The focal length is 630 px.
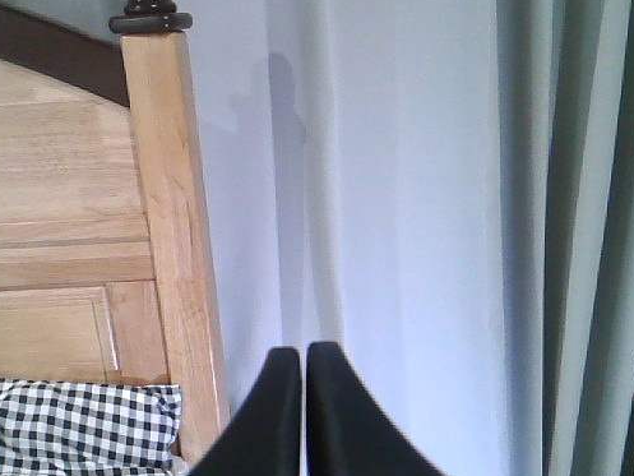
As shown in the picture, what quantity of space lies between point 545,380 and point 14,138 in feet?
2.828

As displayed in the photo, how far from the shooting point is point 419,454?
0.080 metres

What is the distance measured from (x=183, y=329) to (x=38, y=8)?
45.4 cm

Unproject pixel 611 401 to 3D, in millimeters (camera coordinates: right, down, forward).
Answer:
(482, 267, 1059)

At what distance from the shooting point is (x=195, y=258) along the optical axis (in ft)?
2.499

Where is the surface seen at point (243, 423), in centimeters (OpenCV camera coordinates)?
(-1.0, 2.5, 8.7)

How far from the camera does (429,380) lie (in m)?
0.917

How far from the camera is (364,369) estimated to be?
34.60 inches

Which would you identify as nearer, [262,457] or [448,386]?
[262,457]

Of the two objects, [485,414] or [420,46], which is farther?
[485,414]

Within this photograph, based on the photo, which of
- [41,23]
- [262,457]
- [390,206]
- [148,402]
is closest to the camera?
[262,457]

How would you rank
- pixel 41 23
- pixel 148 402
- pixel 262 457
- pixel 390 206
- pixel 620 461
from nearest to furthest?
pixel 262 457
pixel 41 23
pixel 148 402
pixel 390 206
pixel 620 461

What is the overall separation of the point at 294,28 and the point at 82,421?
56.3cm

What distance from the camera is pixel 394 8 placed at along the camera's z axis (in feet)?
2.660

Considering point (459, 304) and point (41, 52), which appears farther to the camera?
point (459, 304)

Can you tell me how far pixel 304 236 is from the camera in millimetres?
891

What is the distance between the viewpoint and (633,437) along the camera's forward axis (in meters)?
1.082

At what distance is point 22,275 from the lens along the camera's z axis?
783mm

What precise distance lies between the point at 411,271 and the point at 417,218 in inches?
2.95

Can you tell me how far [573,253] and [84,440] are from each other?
0.729 metres

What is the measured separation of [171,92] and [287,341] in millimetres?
409

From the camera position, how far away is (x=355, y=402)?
9.5cm

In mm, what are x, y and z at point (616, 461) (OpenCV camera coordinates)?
(502, 375, 1087)
